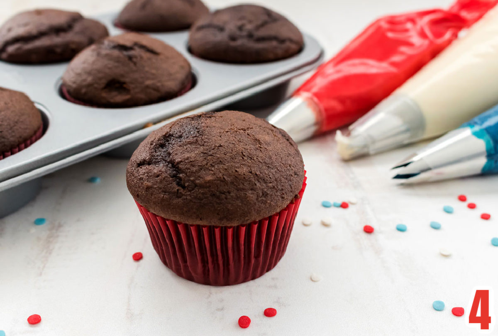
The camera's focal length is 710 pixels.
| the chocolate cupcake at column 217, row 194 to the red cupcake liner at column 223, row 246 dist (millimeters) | 25 |
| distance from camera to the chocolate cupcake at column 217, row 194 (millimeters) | 265 |
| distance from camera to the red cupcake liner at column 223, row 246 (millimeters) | 278 |
